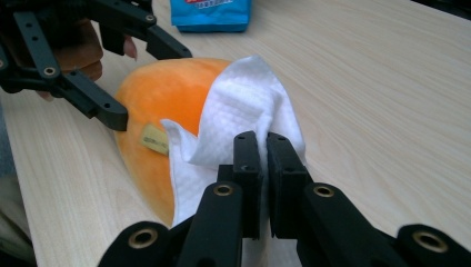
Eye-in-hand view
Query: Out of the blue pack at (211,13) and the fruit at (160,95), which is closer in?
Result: the fruit
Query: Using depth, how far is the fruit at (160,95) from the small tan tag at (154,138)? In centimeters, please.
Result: about 2.5 cm
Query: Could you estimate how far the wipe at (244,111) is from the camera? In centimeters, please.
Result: about 12.9 cm
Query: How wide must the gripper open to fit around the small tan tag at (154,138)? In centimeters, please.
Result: about 1.2 cm
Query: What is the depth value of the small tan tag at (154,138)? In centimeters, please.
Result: about 12.6 cm
